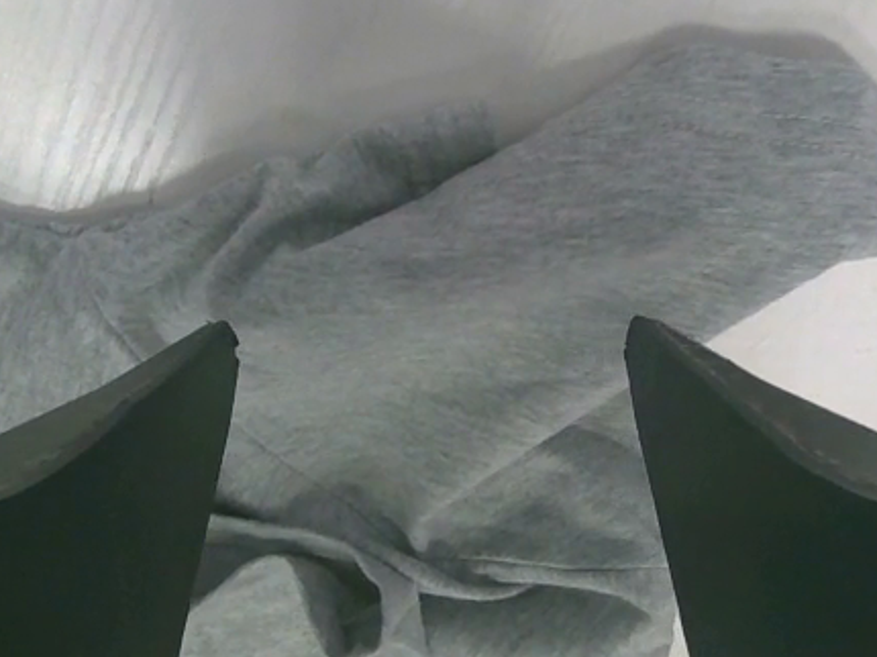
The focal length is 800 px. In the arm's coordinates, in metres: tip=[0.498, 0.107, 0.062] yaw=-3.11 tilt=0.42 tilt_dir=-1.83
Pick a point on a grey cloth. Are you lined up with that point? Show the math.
Grey cloth: at (437, 551)
Spot straight below the gripper: (423, 311)
Offset right in the picture ≈ 0.004 m
Offset up in the picture ≈ -0.093 m
Picture right, in the arm's axes = (cos(yaw), sin(yaw)) = (cos(-3.11), sin(-3.11)) = (-1.000, -0.032)
Picture up, in the arm's axes = (-sin(yaw), cos(yaw)) = (0.032, -1.000)
Move = offset right × picture right + offset up × picture up = 0.004 × (-1.000, -0.032) + (-0.093) × (0.032, -1.000) = (-0.007, 0.093) m
New position = tip + move = (0.498, 0.107) + (-0.007, 0.093) = (0.491, 0.200) m
Distance to move = √((-0.007)² + 0.093²) = 0.093 m
Lined up (within 0.02 m)? 0.093 ≥ 0.02, so no
